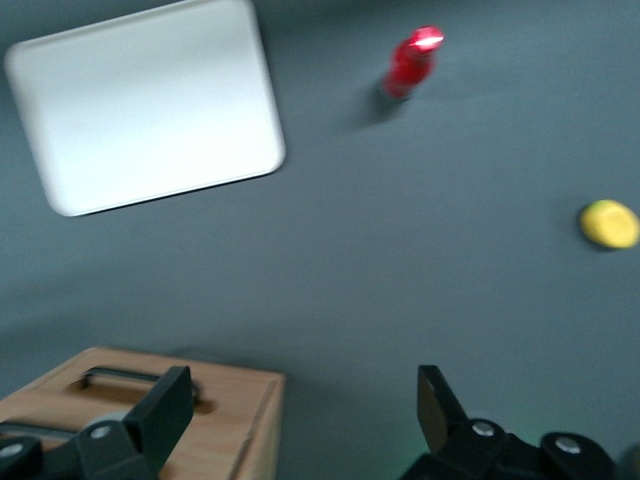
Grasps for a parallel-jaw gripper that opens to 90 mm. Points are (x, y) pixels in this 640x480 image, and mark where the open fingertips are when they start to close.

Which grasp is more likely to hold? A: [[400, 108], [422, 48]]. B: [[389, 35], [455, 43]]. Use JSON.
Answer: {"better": "B", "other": "finger_hits_object"}

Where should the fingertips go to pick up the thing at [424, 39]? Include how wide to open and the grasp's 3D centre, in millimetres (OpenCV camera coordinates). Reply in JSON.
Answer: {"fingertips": [[388, 49], [453, 53]], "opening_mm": 75, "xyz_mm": [111, -217, 438]}

